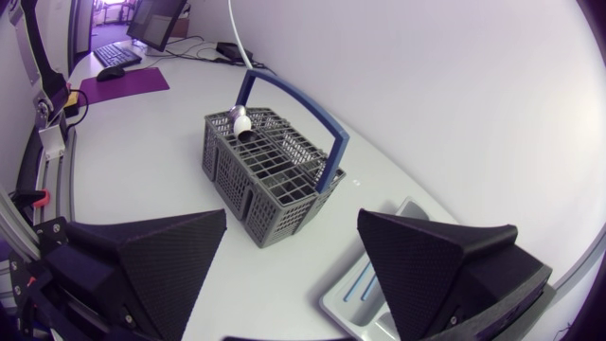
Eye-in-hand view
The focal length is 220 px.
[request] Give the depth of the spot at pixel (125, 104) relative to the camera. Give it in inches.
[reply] 18.5 in
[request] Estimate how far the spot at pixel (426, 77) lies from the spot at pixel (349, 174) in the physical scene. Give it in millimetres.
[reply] 422 mm
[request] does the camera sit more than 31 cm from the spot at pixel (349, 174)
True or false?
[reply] True
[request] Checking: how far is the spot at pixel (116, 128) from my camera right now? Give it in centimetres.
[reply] 39.3 cm
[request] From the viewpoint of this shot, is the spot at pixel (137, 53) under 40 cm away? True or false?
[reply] False
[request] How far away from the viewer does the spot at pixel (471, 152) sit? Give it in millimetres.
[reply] 522 mm
